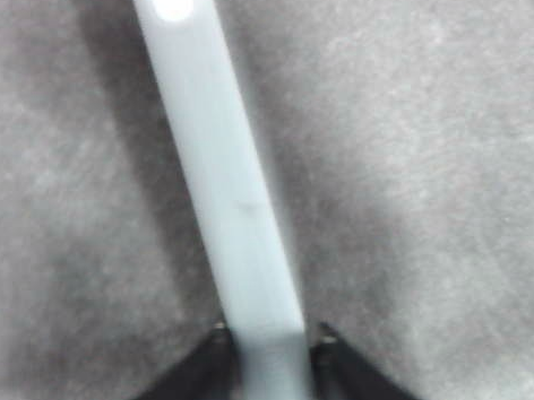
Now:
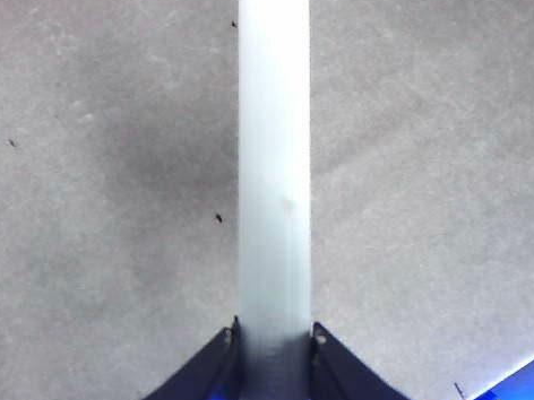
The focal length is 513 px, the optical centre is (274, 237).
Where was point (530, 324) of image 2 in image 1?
out of view
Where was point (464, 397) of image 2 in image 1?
out of view
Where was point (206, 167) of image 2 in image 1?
[95, 381]
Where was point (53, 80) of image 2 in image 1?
out of view
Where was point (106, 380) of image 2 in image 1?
out of view
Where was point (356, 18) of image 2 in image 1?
[472, 88]
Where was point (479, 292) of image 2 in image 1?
out of view
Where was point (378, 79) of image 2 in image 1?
[494, 232]
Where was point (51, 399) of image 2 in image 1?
out of view
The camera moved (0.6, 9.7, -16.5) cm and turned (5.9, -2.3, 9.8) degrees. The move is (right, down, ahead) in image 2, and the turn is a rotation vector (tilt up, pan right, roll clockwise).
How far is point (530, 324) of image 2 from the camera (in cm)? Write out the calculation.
Same point in image 1: out of view, so can't triangulate
Depth: about 28.2 cm
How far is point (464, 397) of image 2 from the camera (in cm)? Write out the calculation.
Same point in image 1: out of view, so can't triangulate
Depth: about 27.2 cm
